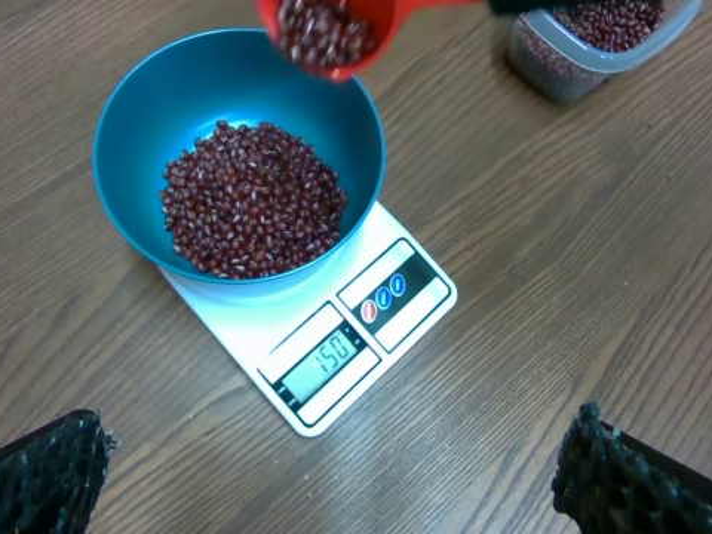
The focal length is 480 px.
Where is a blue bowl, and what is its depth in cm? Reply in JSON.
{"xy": [215, 79], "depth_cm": 32.5}
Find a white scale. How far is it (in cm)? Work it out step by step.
Location: (315, 333)
Opposite edges: (235, 358), (394, 221)
Size in pixels = sqrt((394 - 235)**2 + (358 - 221)**2) = 210 px
Physical size ~ 14.9 cm
Depth = focal length * physical size / size in pixels = 480 * 14.9 / 210 = 34.1 cm
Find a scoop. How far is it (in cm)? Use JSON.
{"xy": [390, 21], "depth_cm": 19.3}
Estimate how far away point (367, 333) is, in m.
0.335
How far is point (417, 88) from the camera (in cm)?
42.5
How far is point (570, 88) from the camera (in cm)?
40.4
